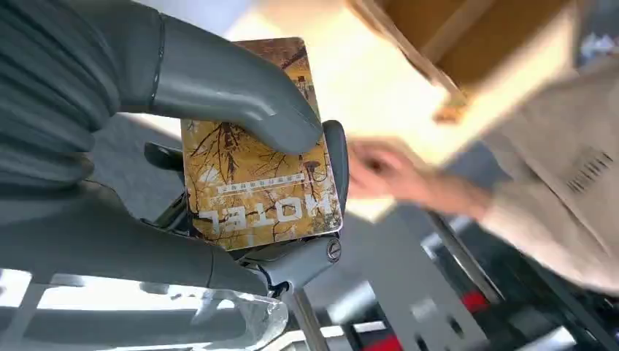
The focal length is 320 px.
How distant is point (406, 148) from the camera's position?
0.42m

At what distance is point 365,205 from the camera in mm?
491

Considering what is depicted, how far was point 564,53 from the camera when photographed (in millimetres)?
389

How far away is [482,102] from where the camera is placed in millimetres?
403

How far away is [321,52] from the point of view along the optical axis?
277 millimetres

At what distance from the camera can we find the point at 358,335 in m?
2.99

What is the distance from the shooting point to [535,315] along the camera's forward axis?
2.539ft
